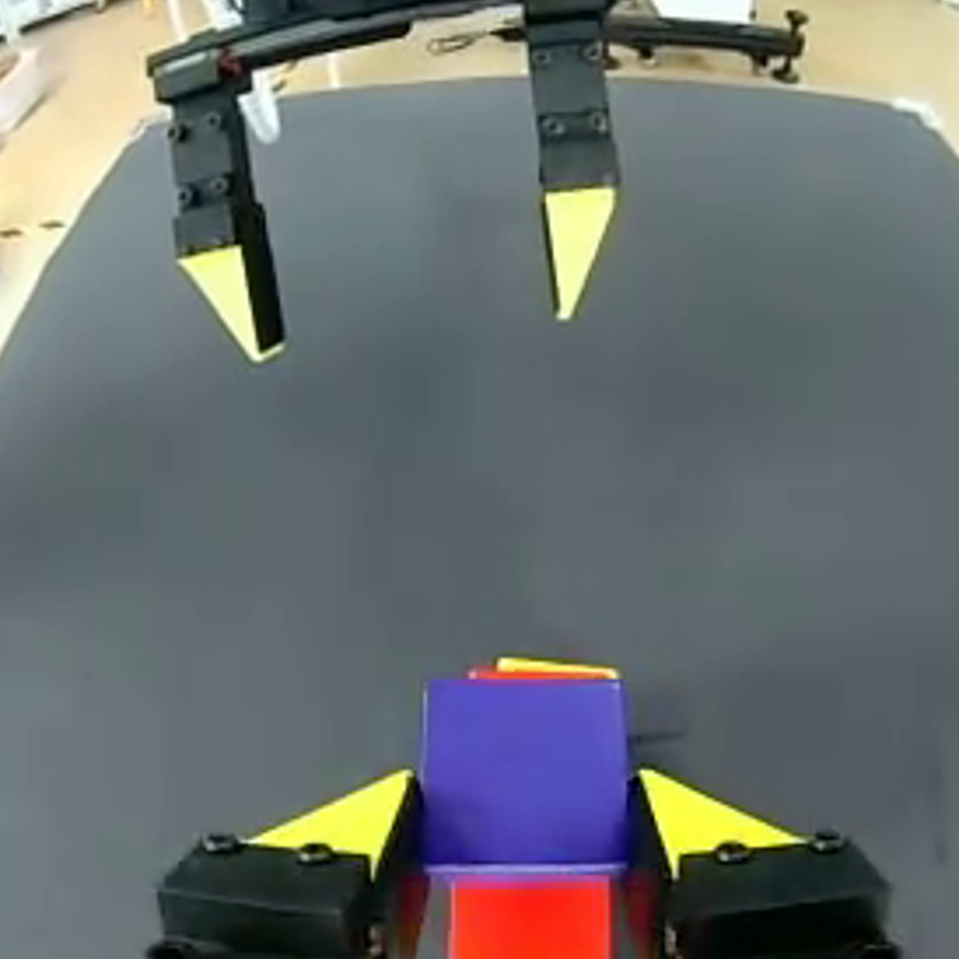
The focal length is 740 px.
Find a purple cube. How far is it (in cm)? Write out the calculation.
Position in the image: (523, 764)
Edges: (421, 778), (628, 778)
Size in the image = 628 - 421 = 207 px
Real size ~ 3.0 cm
Distance from the camera = focal length * real size / size in the image = 740 * 3.0 / 207 = 10.7 cm
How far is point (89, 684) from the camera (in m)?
0.264
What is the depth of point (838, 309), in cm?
37.4
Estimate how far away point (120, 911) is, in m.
0.217
